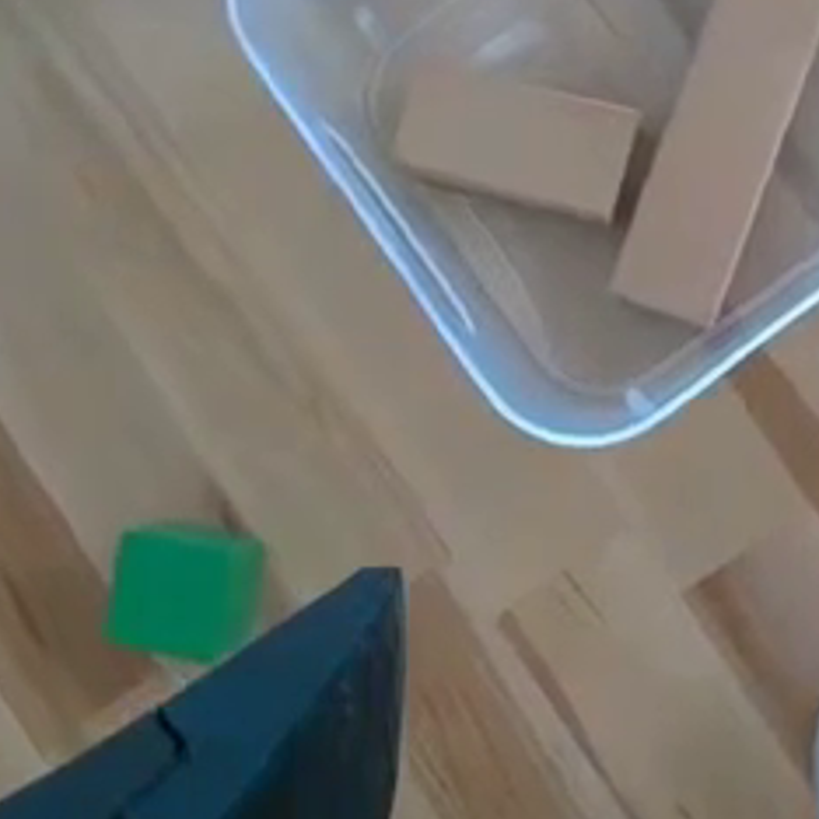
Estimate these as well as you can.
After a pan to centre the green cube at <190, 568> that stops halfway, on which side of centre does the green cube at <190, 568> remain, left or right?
left
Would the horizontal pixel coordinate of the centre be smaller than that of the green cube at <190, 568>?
no
